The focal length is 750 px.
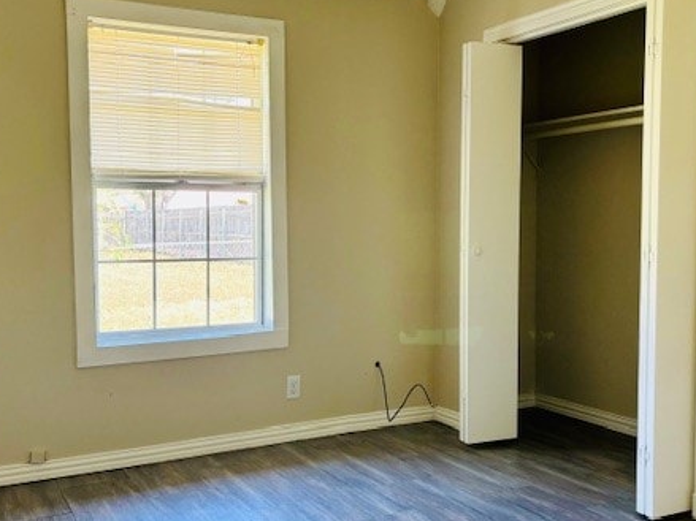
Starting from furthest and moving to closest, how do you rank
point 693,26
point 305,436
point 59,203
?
point 305,436
point 59,203
point 693,26

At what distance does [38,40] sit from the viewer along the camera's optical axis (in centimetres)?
345

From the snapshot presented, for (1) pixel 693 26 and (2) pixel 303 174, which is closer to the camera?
(1) pixel 693 26

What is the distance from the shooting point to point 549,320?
4926 mm

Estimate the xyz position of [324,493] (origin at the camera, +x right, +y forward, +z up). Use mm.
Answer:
(-109, 3389, -1061)

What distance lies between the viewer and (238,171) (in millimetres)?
3965

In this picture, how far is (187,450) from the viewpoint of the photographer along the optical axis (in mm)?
3887

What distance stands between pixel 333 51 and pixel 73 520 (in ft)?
8.98

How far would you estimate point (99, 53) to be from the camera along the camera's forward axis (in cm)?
361

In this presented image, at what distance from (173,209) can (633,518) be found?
2.57m

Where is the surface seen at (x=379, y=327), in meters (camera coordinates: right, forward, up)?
(0.19, 4.45, -0.40)

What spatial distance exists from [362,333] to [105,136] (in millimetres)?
1803

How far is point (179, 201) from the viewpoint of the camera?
385 cm

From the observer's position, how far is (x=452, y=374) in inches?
179

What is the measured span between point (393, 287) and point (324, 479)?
4.36 ft

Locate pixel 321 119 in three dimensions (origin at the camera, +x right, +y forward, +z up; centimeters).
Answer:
(-15, 418, 79)

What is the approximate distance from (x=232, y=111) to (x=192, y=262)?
821mm

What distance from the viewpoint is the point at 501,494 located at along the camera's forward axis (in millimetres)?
3376

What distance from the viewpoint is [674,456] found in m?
3.02

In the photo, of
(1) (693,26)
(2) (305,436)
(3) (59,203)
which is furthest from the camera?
(2) (305,436)

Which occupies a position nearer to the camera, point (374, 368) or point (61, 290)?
point (61, 290)

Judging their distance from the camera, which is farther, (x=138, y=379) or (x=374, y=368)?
(x=374, y=368)

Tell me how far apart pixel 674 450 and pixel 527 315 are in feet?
6.60
